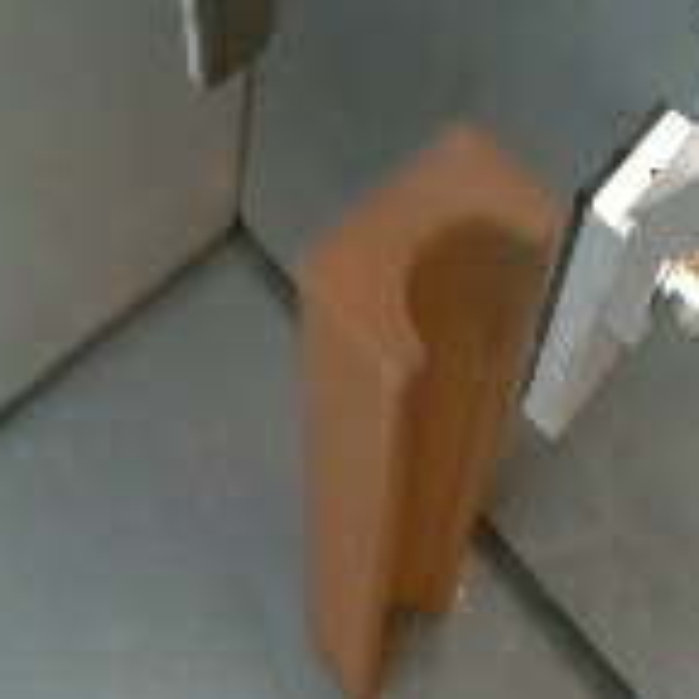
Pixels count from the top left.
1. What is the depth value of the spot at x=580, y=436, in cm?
It's roughly 26.1 cm from the lens.
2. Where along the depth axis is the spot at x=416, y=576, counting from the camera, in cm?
Around 25.7 cm.
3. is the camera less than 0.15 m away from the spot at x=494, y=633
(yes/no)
no
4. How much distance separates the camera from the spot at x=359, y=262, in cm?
14.5 cm.
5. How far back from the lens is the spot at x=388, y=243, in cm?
14.8 cm or so.
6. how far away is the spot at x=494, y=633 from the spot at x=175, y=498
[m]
Looks like 0.124 m.
